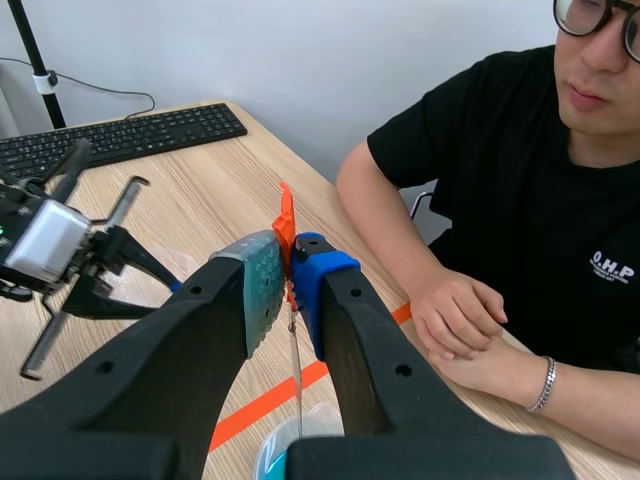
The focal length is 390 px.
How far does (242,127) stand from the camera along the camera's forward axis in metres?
0.793

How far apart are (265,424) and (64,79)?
91.9cm

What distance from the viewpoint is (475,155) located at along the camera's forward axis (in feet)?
1.852

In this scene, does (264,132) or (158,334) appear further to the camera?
(264,132)

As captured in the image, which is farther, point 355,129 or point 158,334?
point 355,129

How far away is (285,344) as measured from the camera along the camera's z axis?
1.529ft

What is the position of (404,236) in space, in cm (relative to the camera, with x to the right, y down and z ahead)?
(11.0, -0.2, 55.5)

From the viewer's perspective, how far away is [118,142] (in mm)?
697

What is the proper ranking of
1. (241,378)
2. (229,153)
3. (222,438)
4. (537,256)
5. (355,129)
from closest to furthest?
(222,438) → (241,378) → (537,256) → (229,153) → (355,129)

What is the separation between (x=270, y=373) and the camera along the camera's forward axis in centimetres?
43.8

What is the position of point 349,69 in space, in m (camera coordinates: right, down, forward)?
(0.049, -0.357, 0.825)

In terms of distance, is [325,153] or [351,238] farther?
[325,153]

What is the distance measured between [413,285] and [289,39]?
0.575m

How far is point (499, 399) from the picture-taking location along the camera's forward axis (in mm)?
448

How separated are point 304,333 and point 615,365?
0.475m

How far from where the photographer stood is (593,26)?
324mm

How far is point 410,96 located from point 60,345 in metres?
0.771

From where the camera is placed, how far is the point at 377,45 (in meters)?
0.787

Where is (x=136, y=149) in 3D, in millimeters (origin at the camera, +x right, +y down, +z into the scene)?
(-339, -158, 693)

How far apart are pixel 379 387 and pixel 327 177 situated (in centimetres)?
97.3

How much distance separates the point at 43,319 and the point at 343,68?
0.692 m

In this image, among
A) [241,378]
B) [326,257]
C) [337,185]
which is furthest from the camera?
[337,185]

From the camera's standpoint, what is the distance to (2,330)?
432 millimetres
